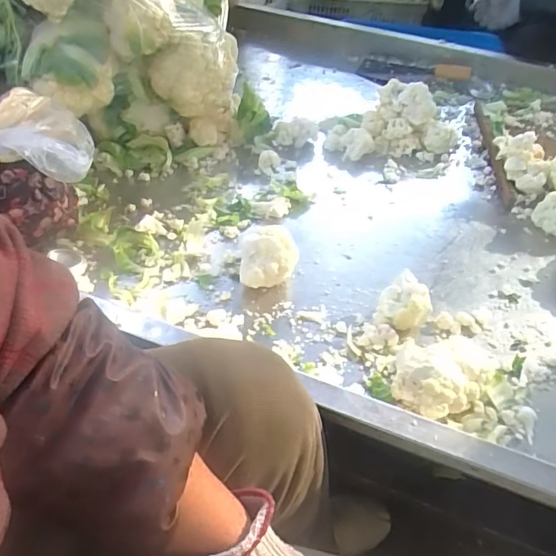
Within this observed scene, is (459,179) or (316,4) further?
(316,4)

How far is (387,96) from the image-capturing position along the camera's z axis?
35.22 inches

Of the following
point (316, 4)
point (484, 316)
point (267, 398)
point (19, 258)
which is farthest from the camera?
point (316, 4)

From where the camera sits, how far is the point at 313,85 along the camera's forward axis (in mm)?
1014

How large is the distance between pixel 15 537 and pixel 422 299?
20.12 inches

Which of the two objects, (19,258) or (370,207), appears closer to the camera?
(19,258)

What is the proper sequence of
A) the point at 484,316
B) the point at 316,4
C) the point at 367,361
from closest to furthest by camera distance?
the point at 367,361
the point at 484,316
the point at 316,4

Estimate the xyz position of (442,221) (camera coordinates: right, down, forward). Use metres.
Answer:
(0.279, -0.096, 0.810)

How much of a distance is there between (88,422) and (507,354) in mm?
539

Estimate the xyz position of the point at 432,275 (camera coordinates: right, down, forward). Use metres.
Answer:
(0.236, -0.005, 0.732)

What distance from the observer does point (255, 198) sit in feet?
2.72

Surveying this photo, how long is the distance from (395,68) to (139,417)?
3.280 ft

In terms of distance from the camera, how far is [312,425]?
0.43 meters

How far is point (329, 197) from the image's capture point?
2.773 feet

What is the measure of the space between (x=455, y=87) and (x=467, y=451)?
0.80 m

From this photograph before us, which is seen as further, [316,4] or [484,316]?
[316,4]

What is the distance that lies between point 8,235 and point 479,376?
0.50m

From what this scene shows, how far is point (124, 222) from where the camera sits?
0.78m

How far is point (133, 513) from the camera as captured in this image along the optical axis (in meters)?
0.33

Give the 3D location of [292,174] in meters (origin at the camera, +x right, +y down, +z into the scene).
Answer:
(0.026, -0.191, 0.870)

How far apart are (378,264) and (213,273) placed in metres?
0.25

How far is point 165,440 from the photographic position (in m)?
0.33

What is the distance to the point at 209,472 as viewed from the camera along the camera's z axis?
1.216 ft
